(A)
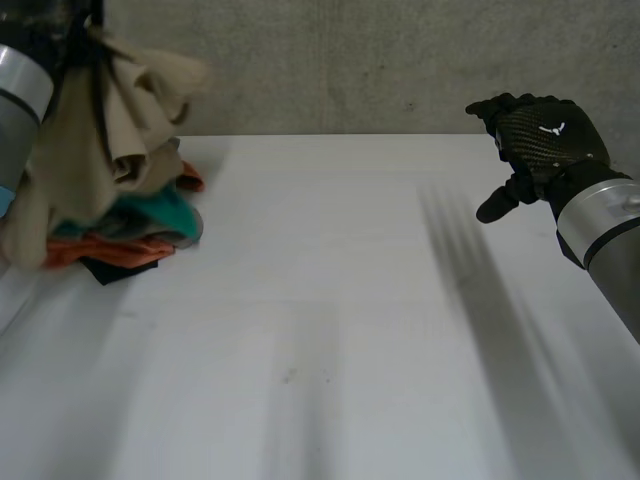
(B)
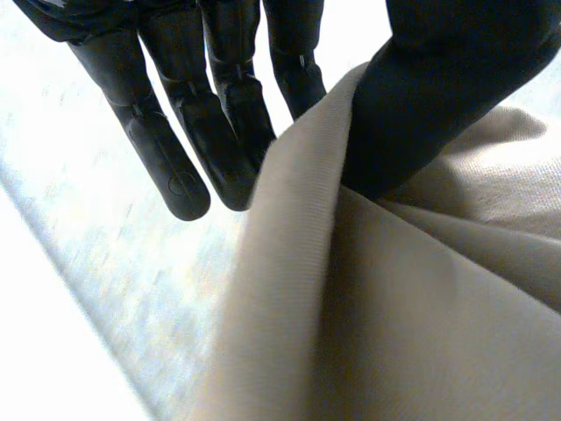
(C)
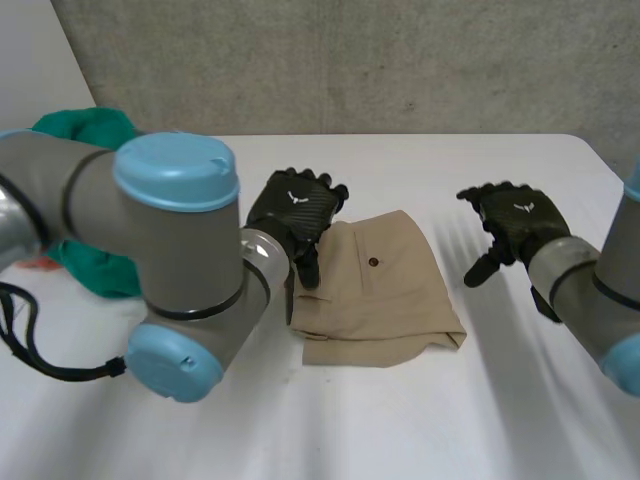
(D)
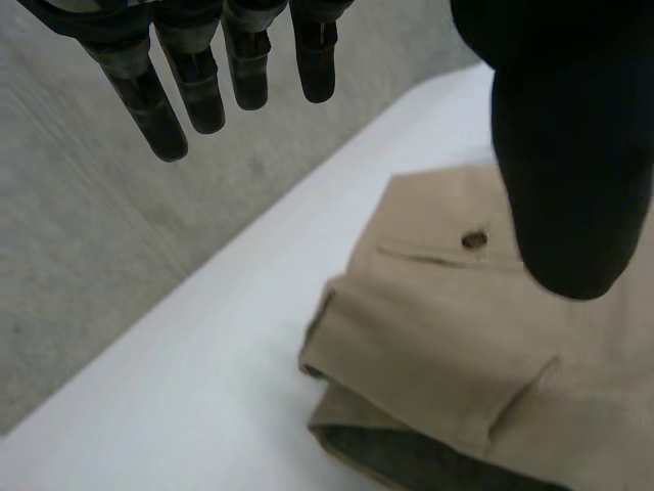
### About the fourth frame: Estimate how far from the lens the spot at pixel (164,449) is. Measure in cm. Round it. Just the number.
33

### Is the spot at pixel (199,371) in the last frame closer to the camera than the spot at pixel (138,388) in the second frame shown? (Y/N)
Y

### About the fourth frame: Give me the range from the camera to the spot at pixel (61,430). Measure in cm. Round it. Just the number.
45

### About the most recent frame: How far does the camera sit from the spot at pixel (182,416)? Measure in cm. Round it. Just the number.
35

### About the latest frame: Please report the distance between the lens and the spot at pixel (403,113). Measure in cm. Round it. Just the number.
76

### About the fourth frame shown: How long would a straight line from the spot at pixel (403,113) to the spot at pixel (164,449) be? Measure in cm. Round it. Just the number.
67

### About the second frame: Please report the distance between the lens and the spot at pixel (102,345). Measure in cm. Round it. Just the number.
50

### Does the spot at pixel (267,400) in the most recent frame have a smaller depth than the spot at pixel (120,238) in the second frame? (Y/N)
Y

